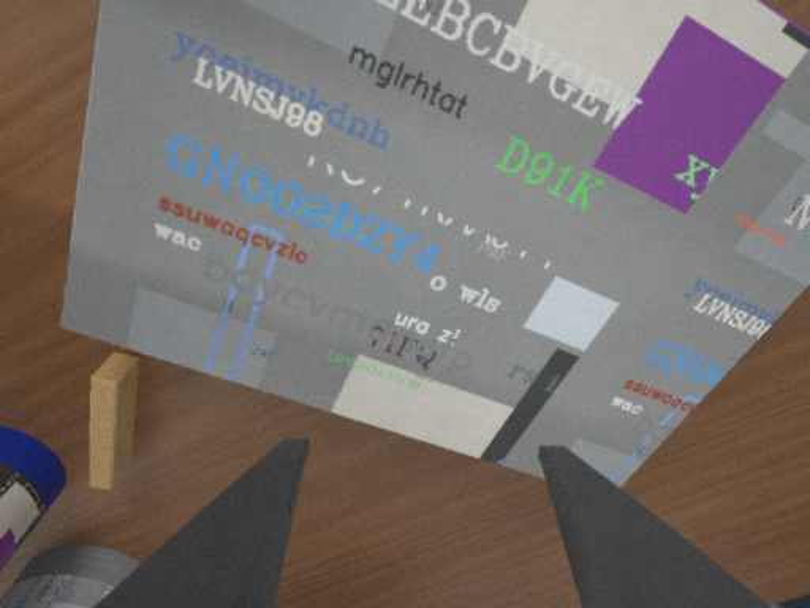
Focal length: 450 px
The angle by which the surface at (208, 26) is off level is 0°.
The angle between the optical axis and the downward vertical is 27°.
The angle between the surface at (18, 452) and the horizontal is 90°.
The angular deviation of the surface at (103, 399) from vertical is 90°.
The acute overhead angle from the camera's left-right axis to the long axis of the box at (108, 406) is 71°.
